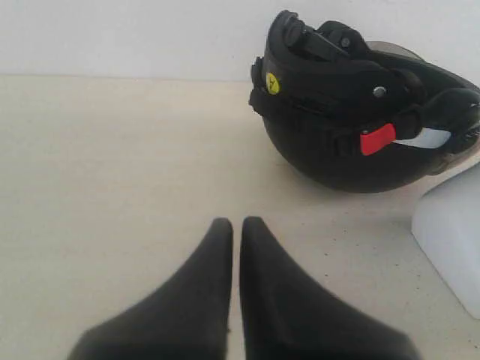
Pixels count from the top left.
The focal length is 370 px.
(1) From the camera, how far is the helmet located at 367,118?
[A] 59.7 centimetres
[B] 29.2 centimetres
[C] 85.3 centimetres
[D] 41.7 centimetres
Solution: B
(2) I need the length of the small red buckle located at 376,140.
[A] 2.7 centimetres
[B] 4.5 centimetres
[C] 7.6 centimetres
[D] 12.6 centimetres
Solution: A
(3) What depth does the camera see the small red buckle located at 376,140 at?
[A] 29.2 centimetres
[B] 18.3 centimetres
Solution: A
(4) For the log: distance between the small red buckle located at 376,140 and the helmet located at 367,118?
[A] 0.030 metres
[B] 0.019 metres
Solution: B
